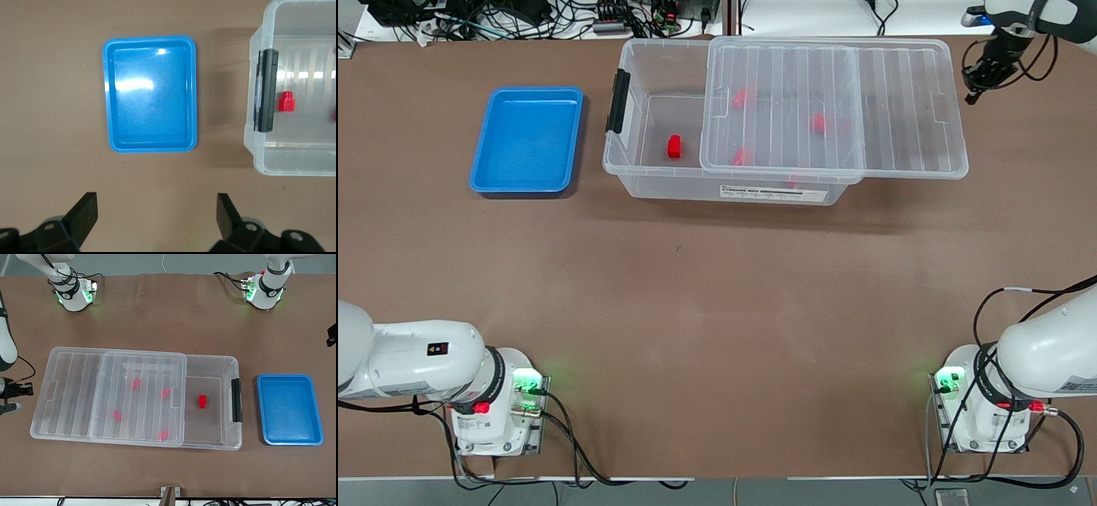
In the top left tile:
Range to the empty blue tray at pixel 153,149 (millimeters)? Approximately 618 mm.
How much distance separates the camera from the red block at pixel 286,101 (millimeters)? Approximately 572 mm.
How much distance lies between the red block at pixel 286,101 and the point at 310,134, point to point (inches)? Approximately 5.8 in.
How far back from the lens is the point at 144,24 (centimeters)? Approximately 58.7 cm.
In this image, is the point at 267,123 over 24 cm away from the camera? Yes.
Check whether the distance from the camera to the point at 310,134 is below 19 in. No.
